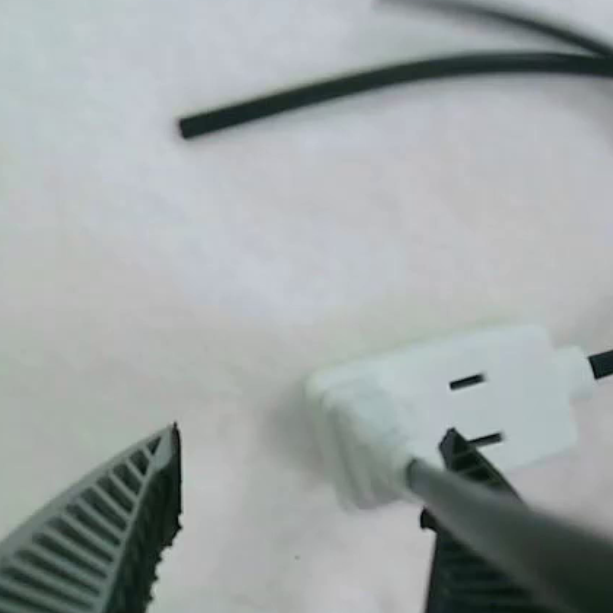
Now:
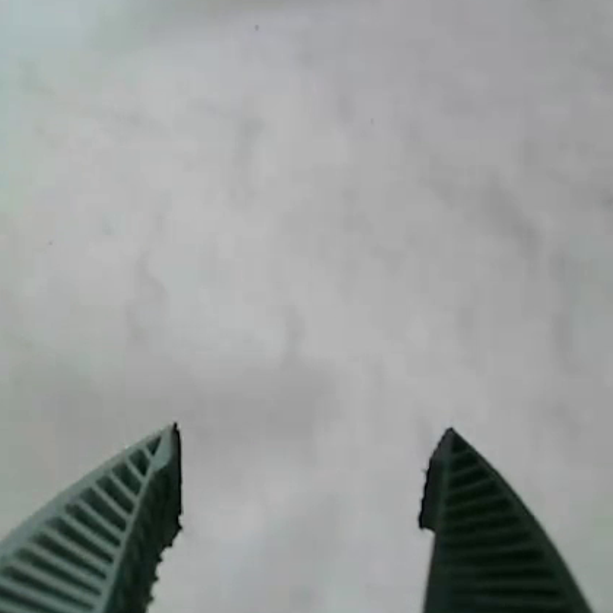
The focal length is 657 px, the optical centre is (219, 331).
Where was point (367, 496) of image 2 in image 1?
out of view
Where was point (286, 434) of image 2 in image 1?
out of view
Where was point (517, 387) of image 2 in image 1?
out of view
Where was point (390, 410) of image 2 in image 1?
out of view
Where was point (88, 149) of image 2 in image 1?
out of view
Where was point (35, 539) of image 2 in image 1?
on the gripper
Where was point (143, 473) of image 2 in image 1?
on the gripper
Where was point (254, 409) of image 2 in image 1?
out of view
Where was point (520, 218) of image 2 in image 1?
out of view
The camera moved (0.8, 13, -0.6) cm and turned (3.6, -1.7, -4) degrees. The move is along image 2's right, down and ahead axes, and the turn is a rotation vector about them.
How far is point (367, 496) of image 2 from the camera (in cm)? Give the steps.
Same point in image 1: out of view, so can't triangulate
Estimated depth ≈ 15.0 cm
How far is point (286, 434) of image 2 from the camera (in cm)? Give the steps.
Same point in image 1: out of view, so can't triangulate
Estimated depth ≈ 15.3 cm
